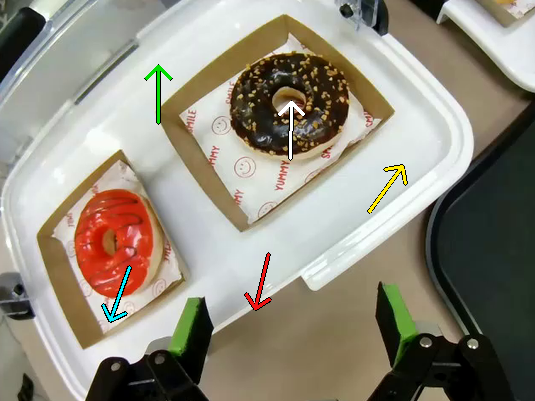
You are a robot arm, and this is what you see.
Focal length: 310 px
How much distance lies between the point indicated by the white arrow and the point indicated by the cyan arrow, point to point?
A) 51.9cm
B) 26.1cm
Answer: B) 26.1cm
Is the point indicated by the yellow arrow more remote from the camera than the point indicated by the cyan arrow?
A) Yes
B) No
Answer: B) No
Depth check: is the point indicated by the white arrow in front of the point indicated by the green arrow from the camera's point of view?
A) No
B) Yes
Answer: B) Yes
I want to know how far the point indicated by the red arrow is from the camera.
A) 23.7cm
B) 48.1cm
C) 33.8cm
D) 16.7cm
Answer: A) 23.7cm
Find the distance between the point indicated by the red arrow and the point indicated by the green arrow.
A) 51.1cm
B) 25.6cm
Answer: B) 25.6cm
